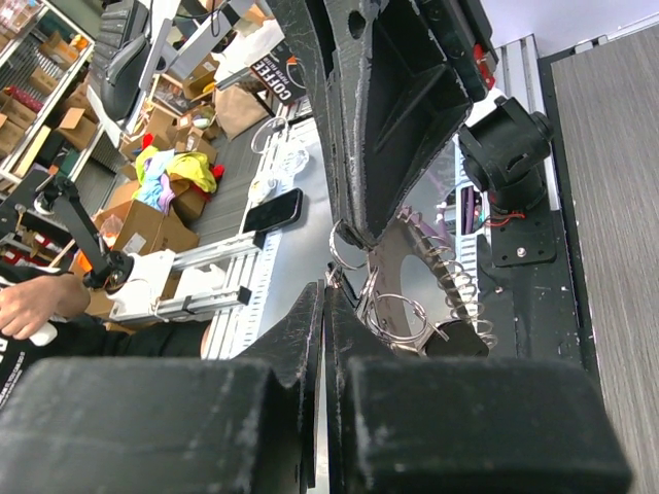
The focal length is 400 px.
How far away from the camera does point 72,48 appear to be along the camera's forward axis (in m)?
3.456

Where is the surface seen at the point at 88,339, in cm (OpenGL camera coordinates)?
(-56.1, -21.4, -92.2)

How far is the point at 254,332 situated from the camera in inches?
26.48

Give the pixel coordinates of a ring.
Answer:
[345, 247]

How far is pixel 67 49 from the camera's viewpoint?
3424mm

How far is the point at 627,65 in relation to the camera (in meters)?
0.522

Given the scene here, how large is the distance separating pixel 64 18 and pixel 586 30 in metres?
4.324

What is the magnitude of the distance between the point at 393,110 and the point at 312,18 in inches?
1.90

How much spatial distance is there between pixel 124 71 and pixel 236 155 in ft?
7.935

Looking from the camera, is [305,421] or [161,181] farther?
[161,181]

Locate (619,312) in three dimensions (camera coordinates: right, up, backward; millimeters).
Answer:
(286, -65, -395)

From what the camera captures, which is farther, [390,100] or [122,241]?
[122,241]

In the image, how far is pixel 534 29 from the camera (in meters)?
0.636

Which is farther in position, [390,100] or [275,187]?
[275,187]

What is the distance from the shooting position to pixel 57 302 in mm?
785

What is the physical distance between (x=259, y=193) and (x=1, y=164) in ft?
9.773

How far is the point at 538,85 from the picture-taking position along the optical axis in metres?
0.585

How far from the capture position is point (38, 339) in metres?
0.739
